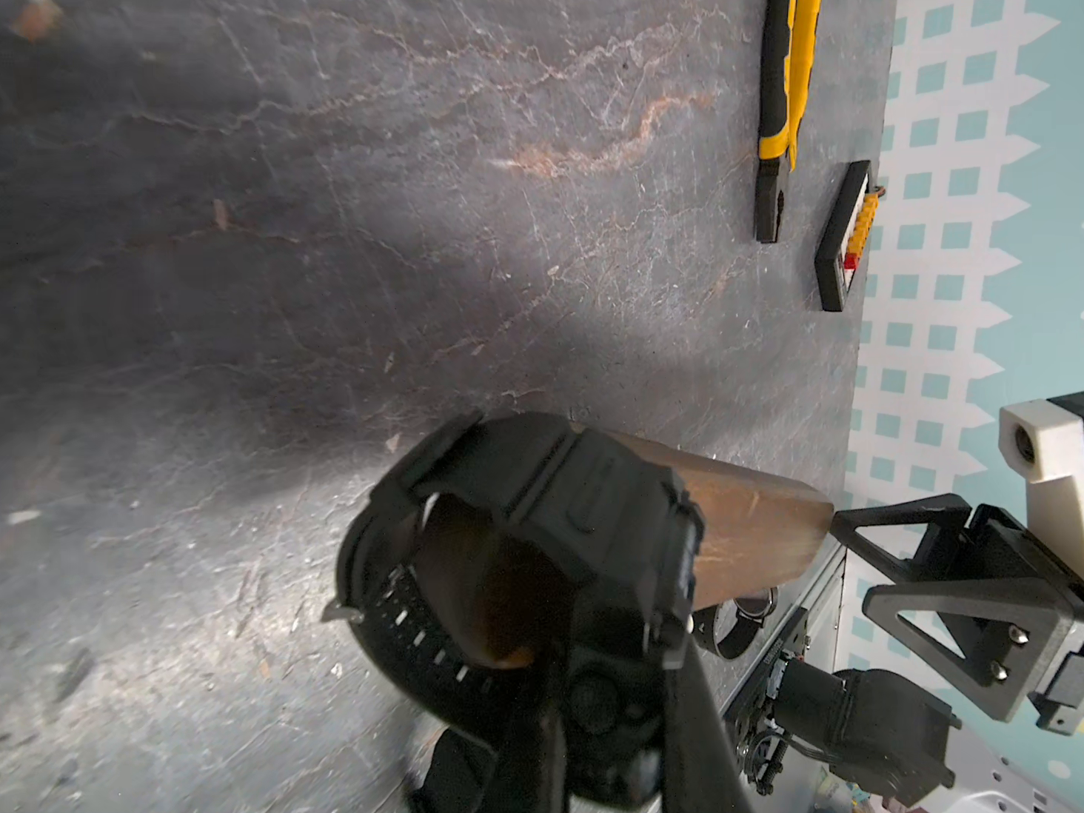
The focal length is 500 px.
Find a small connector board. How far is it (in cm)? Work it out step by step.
Position in the image: (854, 209)
Endpoints: (822, 305), (870, 162)
Span in pixels = √((870 - 822)² + (305 - 162)²) = 151 px
Real span ≈ 15.1 cm
Depth = focal length · real span / span in pixels = 500 · 15.1 / 151 = 50.0 cm
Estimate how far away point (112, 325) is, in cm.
10.5
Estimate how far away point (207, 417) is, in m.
0.120
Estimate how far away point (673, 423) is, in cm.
29.9
